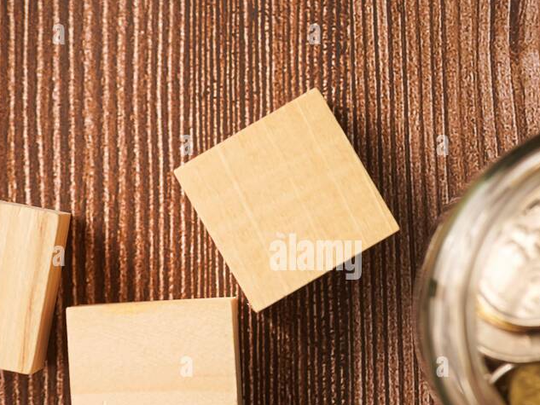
Of the glass jar located at 472,369 and the wooden block located at 286,199, the one farther from the camera is the wooden block.
Of the surface at 506,221 and the surface at 115,91, nearest the camera position is the surface at 506,221.
The actual distance between the glass jar located at 472,369 and the wooden block located at 286,199 is close to 5.4 cm.
